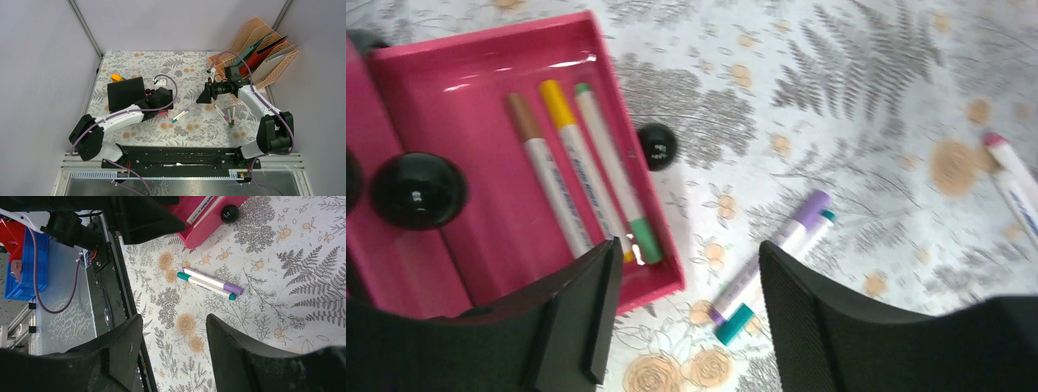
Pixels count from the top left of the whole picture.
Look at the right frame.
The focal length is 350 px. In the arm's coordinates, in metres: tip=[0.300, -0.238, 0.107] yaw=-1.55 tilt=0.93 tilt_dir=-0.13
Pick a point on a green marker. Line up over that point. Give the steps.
Green marker: at (615, 188)
Spot straight below the gripper: (673, 237)
Gap right in the picture ≈ -0.033 m
Gap up in the picture ≈ 0.029 m
Picture right, in the arm's axes = (cos(yaw), sin(yaw)) = (cos(-1.55), sin(-1.55)) = (0.021, -1.000)
Picture up, in the arm's axes = (-sin(yaw), cos(yaw)) = (1.000, 0.021)
Move = gap right × picture right + gap up × picture up = -0.033 × (0.021, -1.000) + 0.029 × (1.000, 0.021) = (0.028, 0.034) m
Target = tip + move = (0.300, -0.238) + (0.028, 0.034) = (0.328, -0.204) m
Distance to move = √(0.028² + 0.034²) = 0.044 m
Already lined up (within 0.02 m)? 0.044 ≥ 0.02, so no
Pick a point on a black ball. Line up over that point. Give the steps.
Black ball: at (656, 147)
Spot straight below the gripper: (673, 237)
Gap right in the picture ≈ -0.009 m
Gap up in the picture ≈ 0.053 m
Picture right, in the arm's axes = (cos(yaw), sin(yaw)) = (cos(-1.55), sin(-1.55)) = (0.021, -1.000)
Picture up, in the arm's axes = (-sin(yaw), cos(yaw)) = (1.000, 0.021)
Move = gap right × picture right + gap up × picture up = -0.009 × (0.021, -1.000) + 0.053 × (1.000, 0.021) = (0.053, 0.010) m
Target = tip + move = (0.300, -0.238) + (0.053, 0.010) = (0.353, -0.228) m
Distance to move = √(0.053² + 0.010²) = 0.054 m
Already lined up (within 0.02 m)? 0.054 ≥ 0.02, so no
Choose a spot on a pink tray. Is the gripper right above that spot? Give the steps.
Pink tray: at (444, 106)
Spot straight below the gripper: (673, 237)
Gap right in the picture ≈ -0.136 m
Gap up in the picture ≈ 0.078 m
Picture right, in the arm's axes = (cos(yaw), sin(yaw)) = (cos(-1.55), sin(-1.55)) = (0.021, -1.000)
Picture up, in the arm's axes = (-sin(yaw), cos(yaw)) = (1.000, 0.021)
Move = gap right × picture right + gap up × picture up = -0.136 × (0.021, -1.000) + 0.078 × (1.000, 0.021) = (0.075, 0.138) m
Target = tip + move = (0.300, -0.238) + (0.075, 0.138) = (0.375, -0.100) m
Distance to move = √(0.075² + 0.138²) = 0.157 m
Lined up (within 0.02 m)? 0.157 ≥ 0.02, so no
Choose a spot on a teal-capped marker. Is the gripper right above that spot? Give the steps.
Teal-capped marker: at (735, 323)
Spot straight below the gripper: (673, 237)
Gap right in the picture ≈ 0.049 m
Gap up in the picture ≈ -0.063 m
Picture right, in the arm's axes = (cos(yaw), sin(yaw)) = (cos(-1.55), sin(-1.55)) = (0.021, -1.000)
Picture up, in the arm's axes = (-sin(yaw), cos(yaw)) = (1.000, 0.021)
Move = gap right × picture right + gap up × picture up = 0.049 × (0.021, -1.000) + (-0.063) × (1.000, 0.021) = (-0.062, -0.050) m
Target = tip + move = (0.300, -0.238) + (-0.062, -0.050) = (0.238, -0.288) m
Distance to move = √((-0.062)² + (-0.050)²) = 0.080 m
Lined up (within 0.02 m)? 0.080 ≥ 0.02, so no
